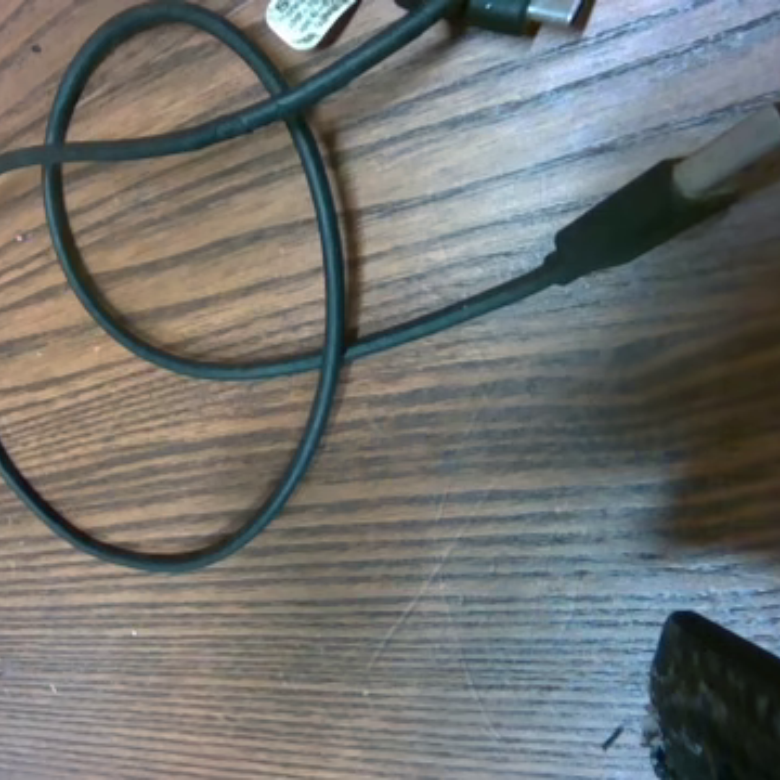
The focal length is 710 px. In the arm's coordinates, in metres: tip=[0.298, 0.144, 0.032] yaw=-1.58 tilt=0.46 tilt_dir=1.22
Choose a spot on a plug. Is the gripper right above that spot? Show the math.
Plug: pixel (692, 187)
Where the gripper would land: (413, 517)
Error right in the picture ≈ 0.038 m
Error up in the picture ≈ 0.060 m
Picture right, in the arm's axes = (cos(yaw), sin(yaw)) = (cos(-1.58), sin(-1.58)) = (-0.009, -1.000)
Picture up, in the arm's axes = (-sin(yaw), cos(yaw)) = (1.000, -0.009)
Move = error right · picture right + error up · picture up = 0.038 · (-0.009, -1.000) + 0.060 · (1.000, -0.009) = (0.060, -0.039) m
Goal = tip + move = (0.298, 0.144) + (0.060, -0.039) = (0.358, 0.105) m
Distance to move = √(0.060² + (-0.039)²) = 0.072 m
Lined up (within 0.02 m)? 0.072 ≥ 0.02, so no
